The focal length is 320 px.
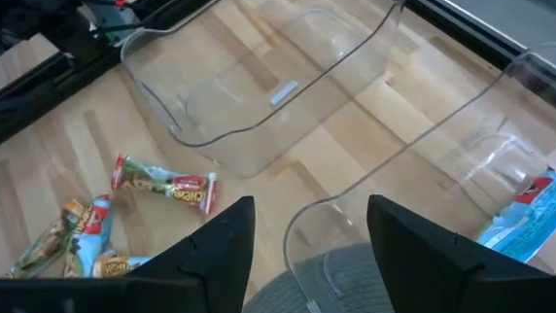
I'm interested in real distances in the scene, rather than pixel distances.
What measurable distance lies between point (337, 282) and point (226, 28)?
36.1 cm

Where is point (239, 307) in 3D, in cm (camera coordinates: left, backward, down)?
(1.1, -8.8, 4.2)

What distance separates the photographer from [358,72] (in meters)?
0.37

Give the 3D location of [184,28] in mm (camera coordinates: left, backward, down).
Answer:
(138, -470, -188)

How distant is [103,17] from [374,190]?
17.06 inches

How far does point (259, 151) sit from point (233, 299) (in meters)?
0.28

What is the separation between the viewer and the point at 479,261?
6.0 cm

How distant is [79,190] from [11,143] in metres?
0.15

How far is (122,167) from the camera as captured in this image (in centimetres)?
36.0

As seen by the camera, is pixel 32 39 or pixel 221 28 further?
pixel 32 39

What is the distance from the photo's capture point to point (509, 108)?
1.024 feet

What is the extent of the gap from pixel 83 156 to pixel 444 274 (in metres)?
0.45

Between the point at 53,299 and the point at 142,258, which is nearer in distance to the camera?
the point at 53,299

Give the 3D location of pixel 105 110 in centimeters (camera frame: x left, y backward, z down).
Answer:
(23.5, -43.8, -6.3)

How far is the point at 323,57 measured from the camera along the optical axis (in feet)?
1.28

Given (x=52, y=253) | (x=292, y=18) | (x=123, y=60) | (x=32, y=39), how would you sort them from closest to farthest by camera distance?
1. (x=52, y=253)
2. (x=292, y=18)
3. (x=123, y=60)
4. (x=32, y=39)

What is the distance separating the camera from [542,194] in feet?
0.81

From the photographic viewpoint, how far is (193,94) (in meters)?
0.41

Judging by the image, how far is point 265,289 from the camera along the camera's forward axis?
296 mm

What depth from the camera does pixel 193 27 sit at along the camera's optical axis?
466 mm

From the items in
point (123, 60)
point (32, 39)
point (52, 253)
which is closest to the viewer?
point (52, 253)

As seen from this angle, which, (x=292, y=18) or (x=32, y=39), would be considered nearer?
(x=292, y=18)

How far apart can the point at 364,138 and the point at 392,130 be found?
0.097 feet
